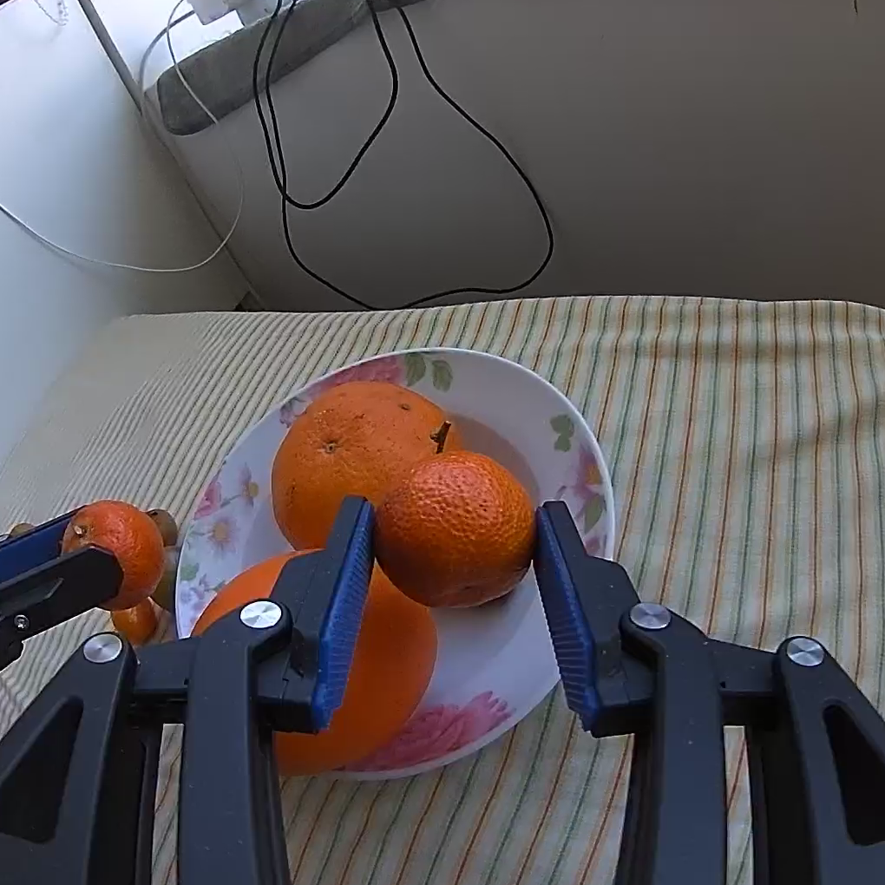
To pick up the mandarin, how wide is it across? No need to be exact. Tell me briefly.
Somewhere near 0.03 metres.
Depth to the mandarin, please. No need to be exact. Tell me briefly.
0.10 metres.
